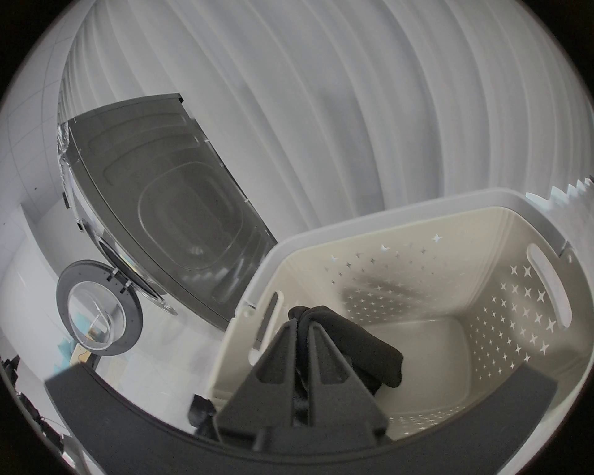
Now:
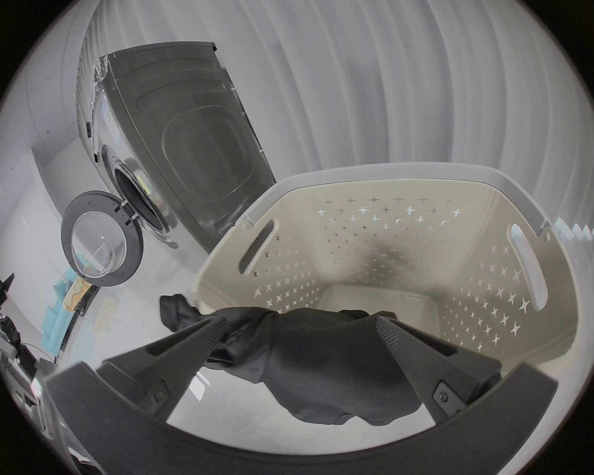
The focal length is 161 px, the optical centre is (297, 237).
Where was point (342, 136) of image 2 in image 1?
[326, 171]
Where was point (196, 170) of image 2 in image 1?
[182, 238]
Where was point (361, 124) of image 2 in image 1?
[344, 155]
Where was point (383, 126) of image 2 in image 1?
[368, 154]
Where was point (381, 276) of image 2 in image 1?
[400, 312]
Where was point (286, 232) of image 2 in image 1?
[292, 299]
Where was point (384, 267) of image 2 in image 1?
[401, 304]
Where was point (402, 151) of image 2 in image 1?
[392, 175]
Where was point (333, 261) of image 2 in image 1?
[346, 309]
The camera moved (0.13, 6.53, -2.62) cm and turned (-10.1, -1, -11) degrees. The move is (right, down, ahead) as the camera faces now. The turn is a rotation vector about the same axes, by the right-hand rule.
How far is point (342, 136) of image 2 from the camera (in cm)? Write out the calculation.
Match in image 1: (326, 171)
Lens distortion: too large to triangulate
Estimated depth ~ 47.1 cm
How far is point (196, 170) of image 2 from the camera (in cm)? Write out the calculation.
Match in image 1: (182, 238)
Lens distortion: too large to triangulate
Estimated depth ~ 35.0 cm
